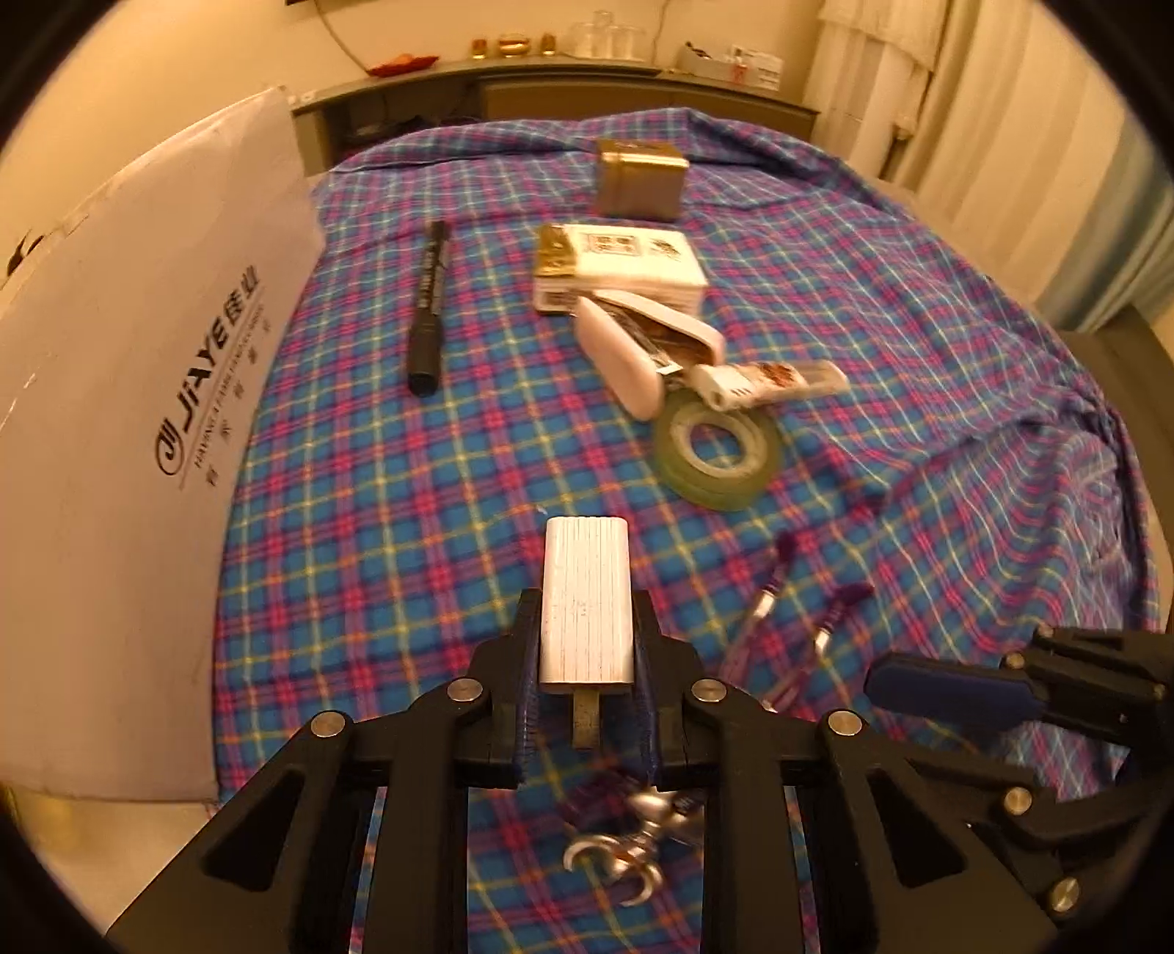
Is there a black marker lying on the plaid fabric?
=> Yes, a black marker is lying on the plaid fabric.
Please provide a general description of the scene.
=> The photo shows an indoor room in which a surface covered with colourful plaid fabric holds an assortment of small items. A large white panel with printed lettering stands on the left, while a counter and pale curtains are visible in the background. Black gripper jaws extend into the view from the bottom.
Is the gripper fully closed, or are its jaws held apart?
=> The gripper is partly open, as its jaws are held apart by an object between them.
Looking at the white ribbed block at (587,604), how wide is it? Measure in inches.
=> 0.8
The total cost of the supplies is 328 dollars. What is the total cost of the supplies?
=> 328 dollars.
